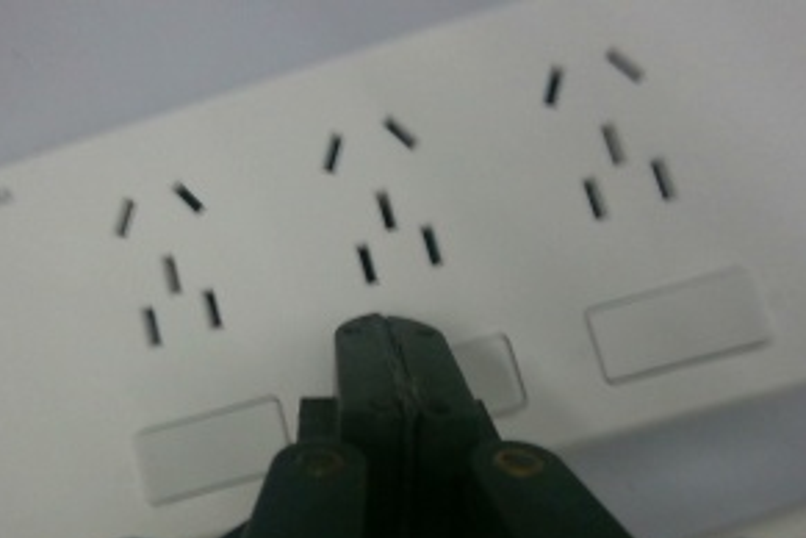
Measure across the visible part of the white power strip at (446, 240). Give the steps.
Physical span ~ 7.4 cm
Edges: (395, 42), (490, 407)
Span in the image = sqrt((490 - 395)**2 + (407 - 42)**2) = 377 px
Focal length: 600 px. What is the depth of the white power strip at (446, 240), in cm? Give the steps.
Distance from the camera = focal length * physical span / span in the image = 600 * 7.4 / 377 = 11.8 cm
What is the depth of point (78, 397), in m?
0.119
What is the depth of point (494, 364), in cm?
11.0
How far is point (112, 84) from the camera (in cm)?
15.3
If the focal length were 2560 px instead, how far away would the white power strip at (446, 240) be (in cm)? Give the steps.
Distance from the camera = focal length * physical span / span in the image = 2560 * 7.4 / 377 = 50.2 cm
